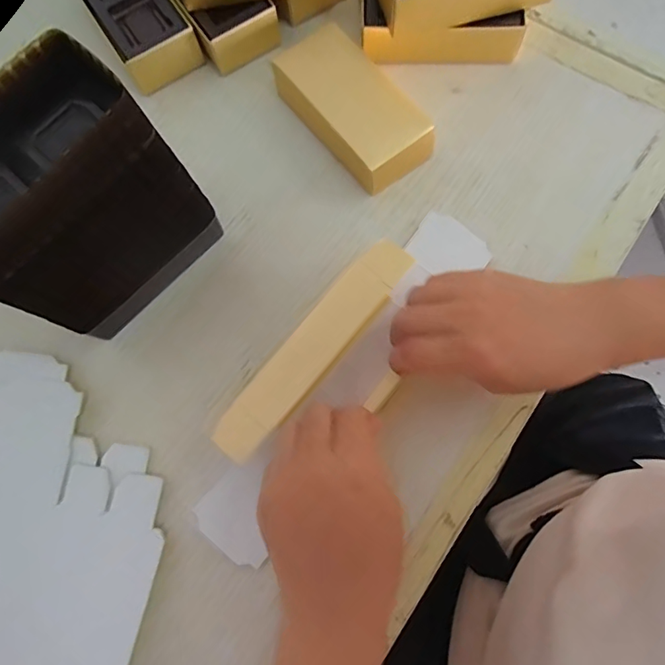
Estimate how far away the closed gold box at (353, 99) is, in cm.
32.6
